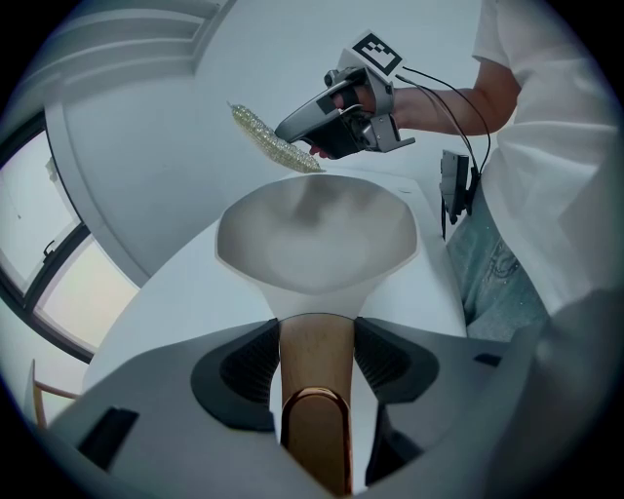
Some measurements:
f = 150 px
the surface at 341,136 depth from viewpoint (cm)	20.0
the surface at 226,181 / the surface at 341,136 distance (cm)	125.3
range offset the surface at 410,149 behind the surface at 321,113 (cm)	40.7
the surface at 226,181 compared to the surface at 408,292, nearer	surface at 408,292
